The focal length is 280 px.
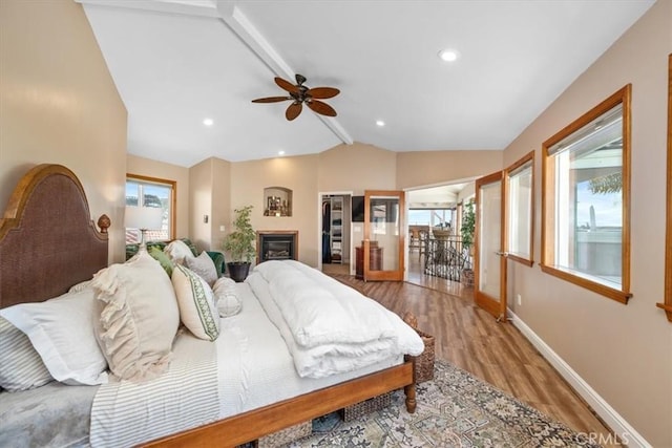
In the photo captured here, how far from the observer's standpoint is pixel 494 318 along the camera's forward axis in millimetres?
3736

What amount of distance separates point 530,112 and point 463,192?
595cm

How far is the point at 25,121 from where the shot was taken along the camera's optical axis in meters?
1.51

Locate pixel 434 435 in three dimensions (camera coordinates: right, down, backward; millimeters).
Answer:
(579, 1251, -1668)

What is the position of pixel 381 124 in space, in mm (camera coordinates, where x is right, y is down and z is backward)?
(762, -1663, -4715)

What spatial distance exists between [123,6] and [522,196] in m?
4.55

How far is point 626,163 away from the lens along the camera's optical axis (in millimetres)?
1742

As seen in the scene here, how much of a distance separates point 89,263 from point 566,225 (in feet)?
13.2

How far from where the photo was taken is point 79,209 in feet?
6.27

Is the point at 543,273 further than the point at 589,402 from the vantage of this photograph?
Yes

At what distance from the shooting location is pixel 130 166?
5.05 meters

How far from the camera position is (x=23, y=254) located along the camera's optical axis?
135 cm

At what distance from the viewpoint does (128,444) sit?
1.14 metres

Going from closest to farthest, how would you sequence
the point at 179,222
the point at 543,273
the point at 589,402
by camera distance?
the point at 589,402
the point at 543,273
the point at 179,222

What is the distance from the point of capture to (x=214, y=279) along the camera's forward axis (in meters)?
2.78

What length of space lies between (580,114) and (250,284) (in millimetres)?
3229

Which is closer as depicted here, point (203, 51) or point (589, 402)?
point (589, 402)

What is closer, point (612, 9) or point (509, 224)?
point (612, 9)

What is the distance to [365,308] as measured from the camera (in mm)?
1748

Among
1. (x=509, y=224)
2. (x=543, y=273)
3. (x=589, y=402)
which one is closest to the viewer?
(x=589, y=402)

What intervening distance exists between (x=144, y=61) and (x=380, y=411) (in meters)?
3.89

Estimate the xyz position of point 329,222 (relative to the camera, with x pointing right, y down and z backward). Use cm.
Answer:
(-21, -3, -876)

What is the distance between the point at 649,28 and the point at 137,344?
3.15m
